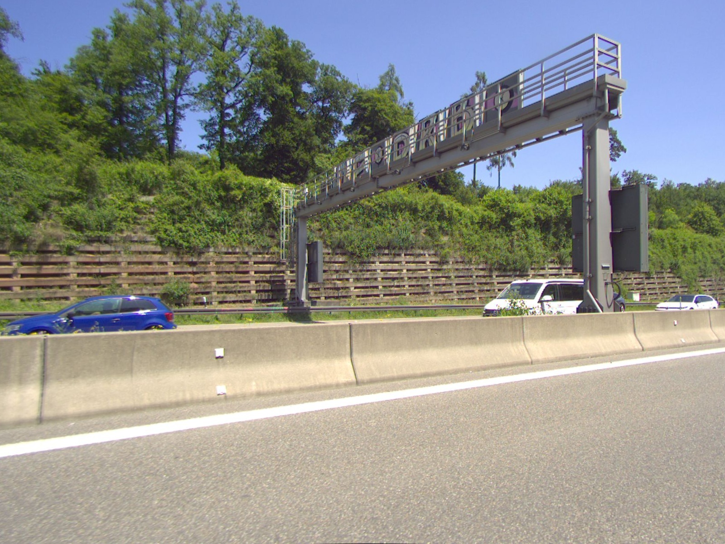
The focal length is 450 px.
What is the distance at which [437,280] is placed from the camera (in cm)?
3680

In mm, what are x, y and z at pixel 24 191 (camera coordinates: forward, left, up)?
(24193, 17953, 4121)

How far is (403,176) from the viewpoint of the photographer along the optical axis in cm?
1799

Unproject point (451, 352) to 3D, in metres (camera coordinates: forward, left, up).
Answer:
(7.05, -1.41, -1.22)

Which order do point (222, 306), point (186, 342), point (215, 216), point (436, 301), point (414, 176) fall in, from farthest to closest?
point (436, 301)
point (215, 216)
point (414, 176)
point (222, 306)
point (186, 342)

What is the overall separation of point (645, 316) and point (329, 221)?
24481 millimetres

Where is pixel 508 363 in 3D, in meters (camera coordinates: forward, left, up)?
(7.45, -2.46, -1.48)

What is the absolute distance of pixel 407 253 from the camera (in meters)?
35.3

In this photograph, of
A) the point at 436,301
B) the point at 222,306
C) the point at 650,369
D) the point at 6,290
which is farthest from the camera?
the point at 436,301

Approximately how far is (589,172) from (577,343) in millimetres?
4244

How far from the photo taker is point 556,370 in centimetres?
713

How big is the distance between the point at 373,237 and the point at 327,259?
4.09m

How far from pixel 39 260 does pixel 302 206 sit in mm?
14056

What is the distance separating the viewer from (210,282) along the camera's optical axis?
90.2 feet

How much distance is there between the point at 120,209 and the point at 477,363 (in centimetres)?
2509

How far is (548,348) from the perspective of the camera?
8151 millimetres

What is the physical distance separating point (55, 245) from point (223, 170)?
9.97 metres

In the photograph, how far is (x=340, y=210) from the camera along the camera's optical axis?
33045 mm

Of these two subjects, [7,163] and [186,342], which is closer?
[186,342]

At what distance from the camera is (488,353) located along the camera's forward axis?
7.42 m

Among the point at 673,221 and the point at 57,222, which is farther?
the point at 673,221

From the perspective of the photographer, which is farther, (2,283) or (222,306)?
(2,283)

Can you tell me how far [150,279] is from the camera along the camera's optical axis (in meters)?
26.1
